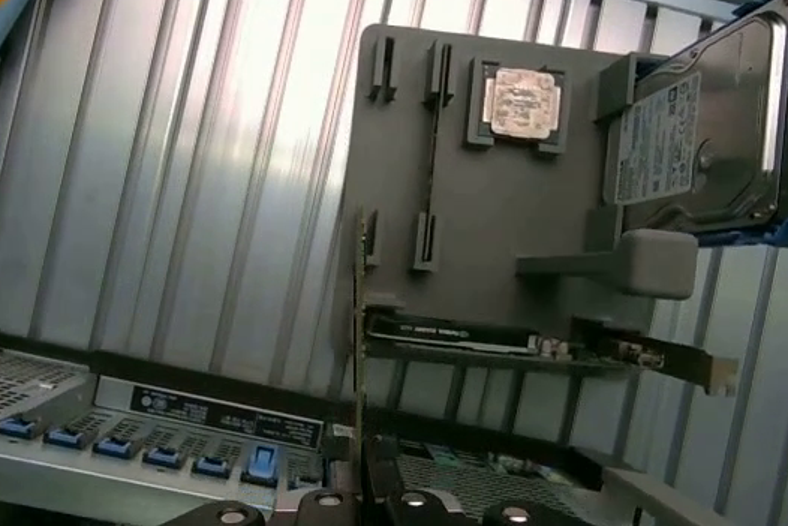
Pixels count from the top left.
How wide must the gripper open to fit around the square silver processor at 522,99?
About 4.9cm
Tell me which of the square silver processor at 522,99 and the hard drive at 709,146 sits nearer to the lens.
The hard drive
